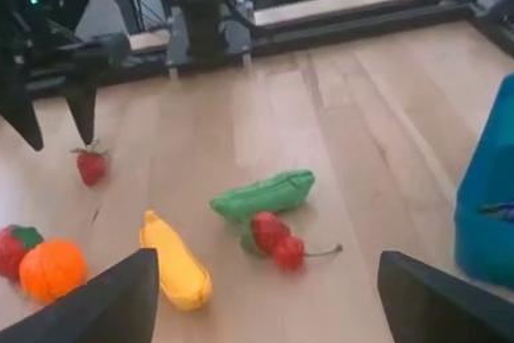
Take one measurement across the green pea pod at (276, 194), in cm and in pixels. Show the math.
Actual span ≈ 8.9 cm
Endpoints: (218, 213), (314, 182)
Apparent span = √((314 - 218)² + (213 - 182)²) = 101 px
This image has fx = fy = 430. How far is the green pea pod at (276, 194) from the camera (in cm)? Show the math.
Distance from the camera = focal length · actual span / apparent span = 430 · 8.9 / 101 = 37.9 cm
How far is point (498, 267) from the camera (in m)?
0.279
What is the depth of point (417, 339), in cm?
9.0
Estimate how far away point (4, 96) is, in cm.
39.3
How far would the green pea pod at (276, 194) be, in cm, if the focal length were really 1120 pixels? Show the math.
Distance from the camera = focal length · actual span / apparent span = 1120 · 8.9 / 101 = 98.7 cm
